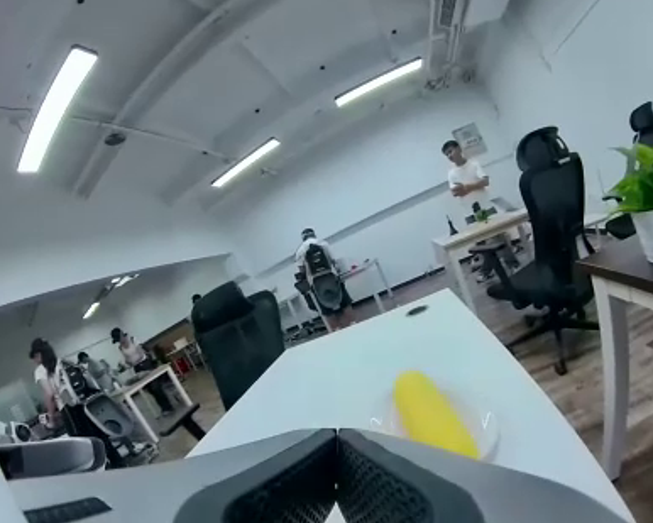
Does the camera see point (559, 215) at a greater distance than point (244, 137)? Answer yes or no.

no

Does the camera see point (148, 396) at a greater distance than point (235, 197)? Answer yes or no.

no

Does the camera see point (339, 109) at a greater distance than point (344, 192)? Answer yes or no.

no

